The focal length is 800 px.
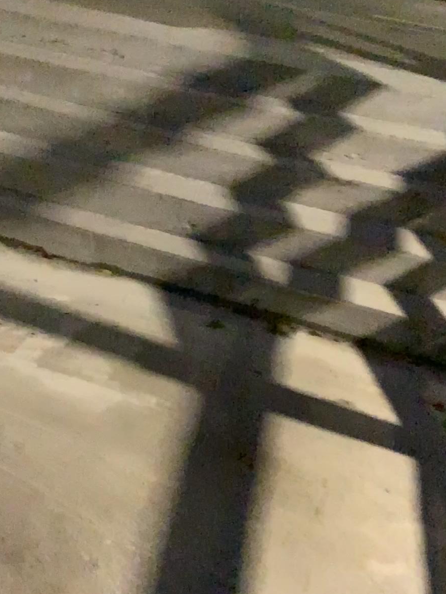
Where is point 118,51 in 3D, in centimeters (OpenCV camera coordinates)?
(-58, -136, 455)

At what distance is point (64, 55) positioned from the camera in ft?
14.6

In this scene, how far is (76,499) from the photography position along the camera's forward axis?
2164 mm

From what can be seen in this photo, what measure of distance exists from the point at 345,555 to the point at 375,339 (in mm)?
1271

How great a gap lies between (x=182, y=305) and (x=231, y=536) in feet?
4.68

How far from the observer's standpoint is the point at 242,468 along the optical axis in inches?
95.2

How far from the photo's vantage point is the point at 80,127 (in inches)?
163

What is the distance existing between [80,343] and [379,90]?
2129mm

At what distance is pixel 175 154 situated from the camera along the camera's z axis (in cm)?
395

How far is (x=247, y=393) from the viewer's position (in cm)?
283

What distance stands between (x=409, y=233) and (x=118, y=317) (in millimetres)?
1332

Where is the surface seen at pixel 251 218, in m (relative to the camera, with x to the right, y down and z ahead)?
(0.13, -0.35, 3.67)

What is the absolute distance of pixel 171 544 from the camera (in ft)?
6.77

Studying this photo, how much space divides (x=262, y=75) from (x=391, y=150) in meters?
0.84

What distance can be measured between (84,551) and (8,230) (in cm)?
210

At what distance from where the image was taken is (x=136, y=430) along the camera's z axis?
99.2 inches

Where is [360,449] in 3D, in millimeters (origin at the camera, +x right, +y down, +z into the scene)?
(449, 498, 2591)

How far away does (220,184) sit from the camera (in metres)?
3.81
